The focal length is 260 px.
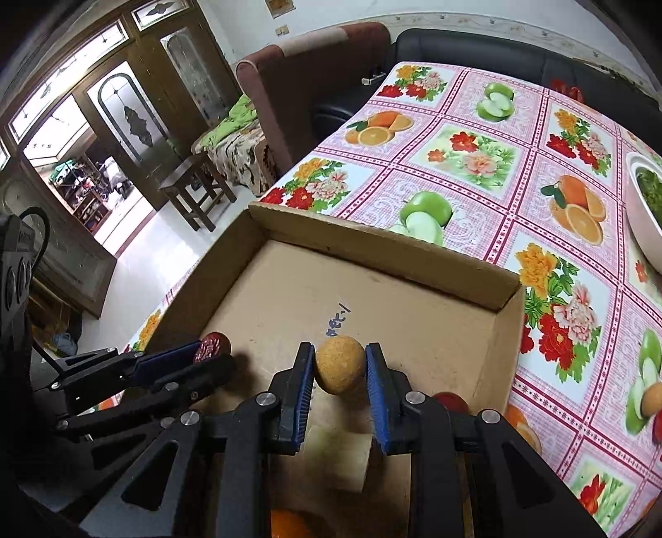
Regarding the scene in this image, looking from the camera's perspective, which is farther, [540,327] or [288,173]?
[288,173]

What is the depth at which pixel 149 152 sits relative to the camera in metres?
1.875

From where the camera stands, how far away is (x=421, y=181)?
208mm

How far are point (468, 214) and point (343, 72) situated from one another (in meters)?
1.314

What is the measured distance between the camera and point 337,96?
102.2cm

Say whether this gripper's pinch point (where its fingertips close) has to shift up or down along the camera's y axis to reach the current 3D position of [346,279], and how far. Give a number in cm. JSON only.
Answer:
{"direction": "up", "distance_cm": 4.0}

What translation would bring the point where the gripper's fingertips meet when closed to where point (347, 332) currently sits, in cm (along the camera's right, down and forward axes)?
(0.5, -0.7, 2.4)

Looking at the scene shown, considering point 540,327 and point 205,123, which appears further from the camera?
point 205,123

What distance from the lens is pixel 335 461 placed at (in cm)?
9.4

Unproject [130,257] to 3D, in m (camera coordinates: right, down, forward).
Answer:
(-2.111, -0.280, 1.938)

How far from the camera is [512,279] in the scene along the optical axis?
11.1 centimetres

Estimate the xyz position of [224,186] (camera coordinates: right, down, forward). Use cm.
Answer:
(-83.4, -72.2, 164.9)

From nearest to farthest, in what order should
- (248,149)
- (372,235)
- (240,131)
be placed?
1. (372,235)
2. (248,149)
3. (240,131)

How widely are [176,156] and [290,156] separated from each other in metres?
2.025

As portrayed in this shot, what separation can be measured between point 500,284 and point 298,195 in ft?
0.648

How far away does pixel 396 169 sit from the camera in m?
0.224

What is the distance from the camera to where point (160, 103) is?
1.631 m

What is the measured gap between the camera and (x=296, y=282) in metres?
0.182

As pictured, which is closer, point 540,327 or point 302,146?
point 540,327

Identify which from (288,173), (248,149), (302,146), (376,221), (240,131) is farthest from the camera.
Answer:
(240,131)

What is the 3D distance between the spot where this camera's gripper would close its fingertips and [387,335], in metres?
0.034

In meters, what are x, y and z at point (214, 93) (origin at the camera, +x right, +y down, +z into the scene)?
(-1.415, -2.202, 2.052)

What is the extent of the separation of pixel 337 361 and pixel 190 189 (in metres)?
2.775

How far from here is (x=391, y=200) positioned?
210 mm

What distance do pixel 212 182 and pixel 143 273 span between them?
39.99 inches

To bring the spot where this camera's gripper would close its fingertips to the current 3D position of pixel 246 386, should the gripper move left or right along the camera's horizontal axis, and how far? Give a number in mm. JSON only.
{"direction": "left", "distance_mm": 60}
